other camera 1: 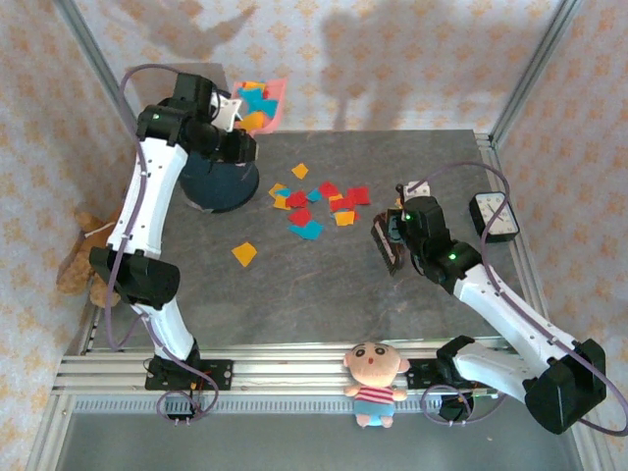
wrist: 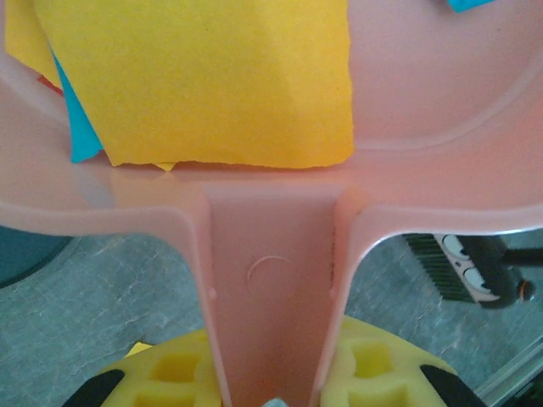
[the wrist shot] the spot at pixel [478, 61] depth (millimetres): 70
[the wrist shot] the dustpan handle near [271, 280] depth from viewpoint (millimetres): 63
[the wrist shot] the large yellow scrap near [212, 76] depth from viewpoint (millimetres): 63
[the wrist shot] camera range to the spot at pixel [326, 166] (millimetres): 70
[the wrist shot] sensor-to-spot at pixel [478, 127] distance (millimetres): 73
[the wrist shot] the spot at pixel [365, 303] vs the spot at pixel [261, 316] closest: spot at pixel [261, 316]
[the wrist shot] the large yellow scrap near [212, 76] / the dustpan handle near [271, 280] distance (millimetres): 40
